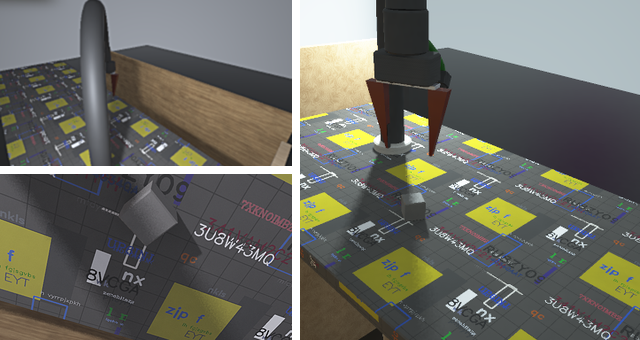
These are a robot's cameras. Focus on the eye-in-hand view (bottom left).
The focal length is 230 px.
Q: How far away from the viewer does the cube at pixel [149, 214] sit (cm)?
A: Roughly 19.4 centimeters from the viewpoint.
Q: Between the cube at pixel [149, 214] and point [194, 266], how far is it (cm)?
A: approx 9.4 centimeters
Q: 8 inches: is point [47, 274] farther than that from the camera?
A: yes
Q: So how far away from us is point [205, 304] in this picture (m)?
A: I'd estimate 0.284 meters.
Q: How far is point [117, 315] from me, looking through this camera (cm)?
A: Estimated at 30.2 centimeters.
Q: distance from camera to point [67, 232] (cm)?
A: Roughly 24.9 centimeters.
